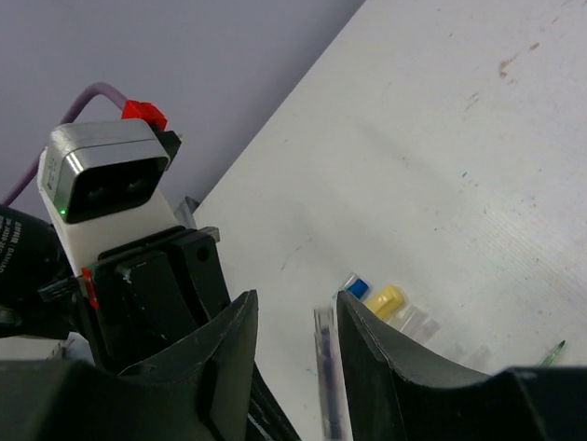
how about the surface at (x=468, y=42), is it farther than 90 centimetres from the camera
no
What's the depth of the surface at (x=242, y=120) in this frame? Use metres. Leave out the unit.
0.682
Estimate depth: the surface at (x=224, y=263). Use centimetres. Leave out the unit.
58.8
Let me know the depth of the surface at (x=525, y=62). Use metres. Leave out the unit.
0.371
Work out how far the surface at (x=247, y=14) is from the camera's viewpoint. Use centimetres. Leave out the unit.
57.3
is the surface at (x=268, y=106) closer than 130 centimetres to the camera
yes
